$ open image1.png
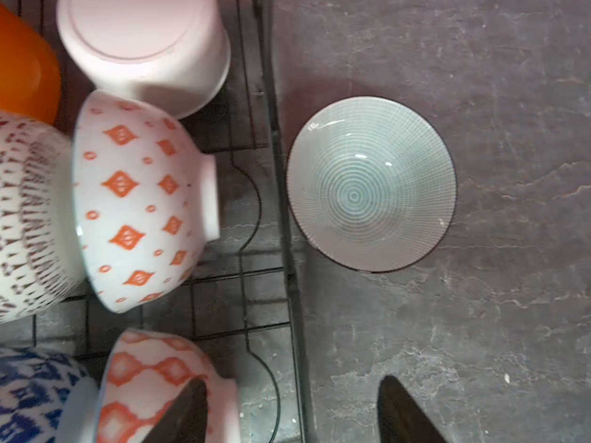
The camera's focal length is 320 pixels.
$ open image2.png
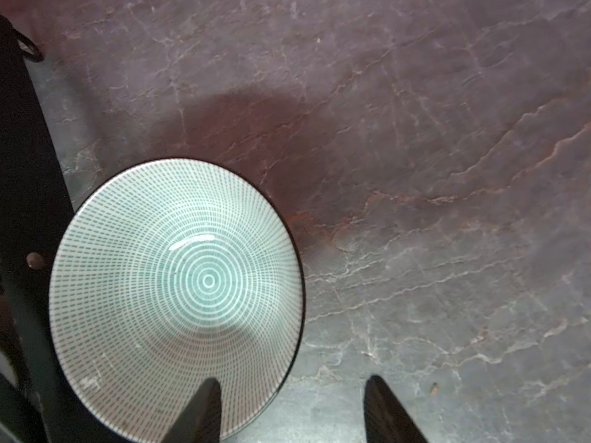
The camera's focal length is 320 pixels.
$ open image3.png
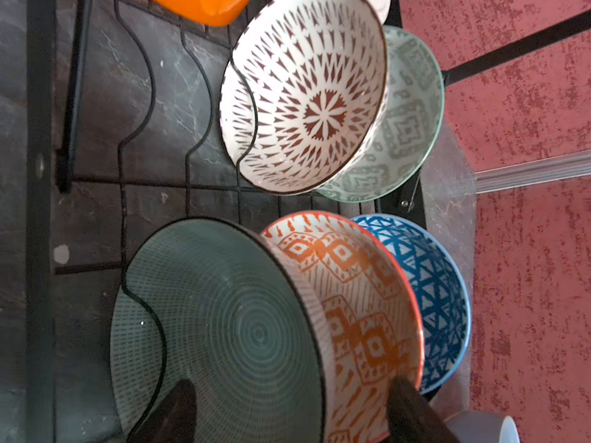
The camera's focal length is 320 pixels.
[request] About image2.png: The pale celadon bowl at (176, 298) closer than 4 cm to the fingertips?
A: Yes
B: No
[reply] B
